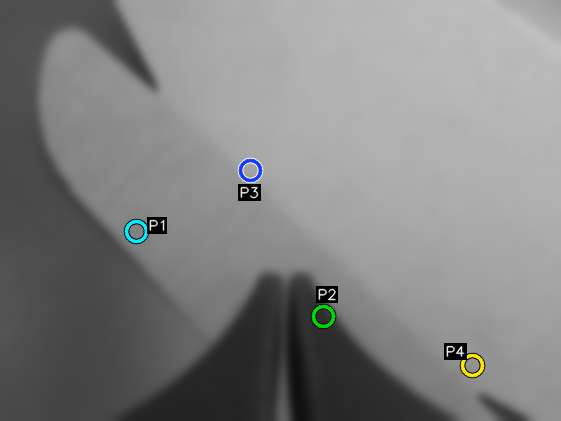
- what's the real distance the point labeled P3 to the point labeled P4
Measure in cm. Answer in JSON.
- {"value_cm": 18.6}
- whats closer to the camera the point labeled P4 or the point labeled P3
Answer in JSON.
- {"value": "point labeled P4"}
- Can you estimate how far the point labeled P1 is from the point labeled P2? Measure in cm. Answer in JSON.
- {"value_cm": 22.6}
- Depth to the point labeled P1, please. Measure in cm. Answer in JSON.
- {"value_cm": 29.3}
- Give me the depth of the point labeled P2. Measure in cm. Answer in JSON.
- {"value_cm": 9.4}
